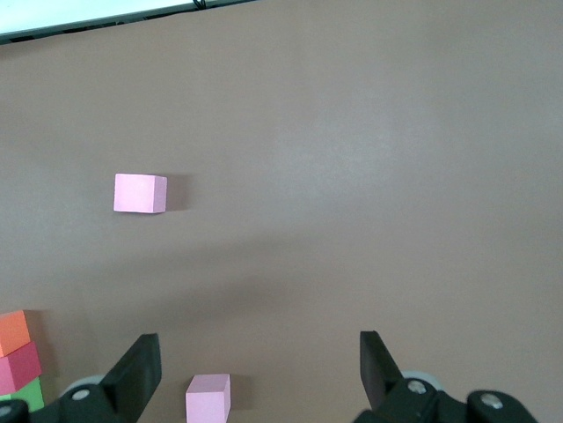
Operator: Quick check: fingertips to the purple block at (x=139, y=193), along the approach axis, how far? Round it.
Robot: Roughly 38 centimetres.
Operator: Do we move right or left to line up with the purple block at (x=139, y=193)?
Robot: Left.
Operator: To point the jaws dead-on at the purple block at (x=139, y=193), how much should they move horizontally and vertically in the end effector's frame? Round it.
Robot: Left: 21 centimetres, up: 5 centimetres.
